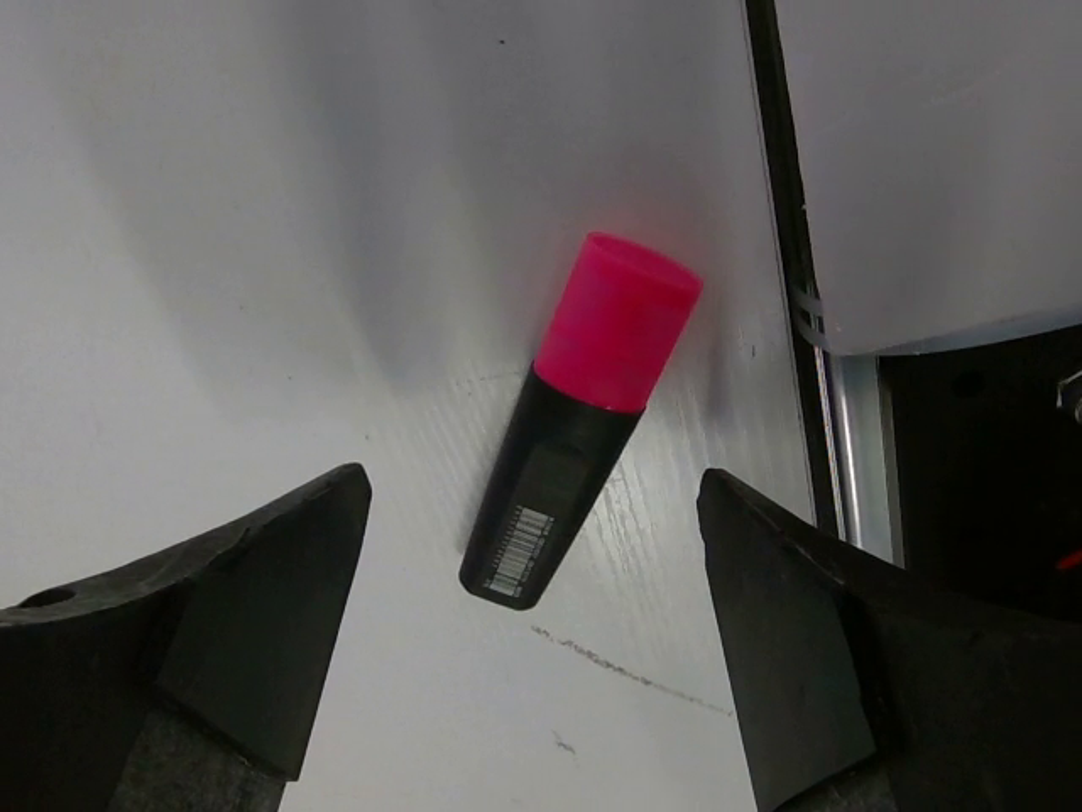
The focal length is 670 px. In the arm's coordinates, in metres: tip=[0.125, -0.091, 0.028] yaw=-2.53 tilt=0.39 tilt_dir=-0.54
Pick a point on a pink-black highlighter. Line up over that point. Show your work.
Pink-black highlighter: pixel (575, 442)
Spot straight below the gripper: (536, 467)
Gap right in the picture ≈ 0.009 m
Gap up in the picture ≈ 0.008 m
Picture right, in the arm's axes = (cos(yaw), sin(yaw)) = (cos(-2.53), sin(-2.53)) = (-0.819, -0.574)
Picture up, in the arm's axes = (-sin(yaw), cos(yaw)) = (0.574, -0.819)
Move = gap right × picture right + gap up × picture up = 0.009 × (-0.819, -0.574) + 0.008 × (0.574, -0.819) = (-0.003, -0.012) m
New position = tip + move = (0.125, -0.091) + (-0.003, -0.012) = (0.122, -0.103) m
Length of the move = √((-0.003)² + (-0.012)²) = 0.012 m
Lined up before the move (within 0.02 m)? 0.012 < 0.02, so yes
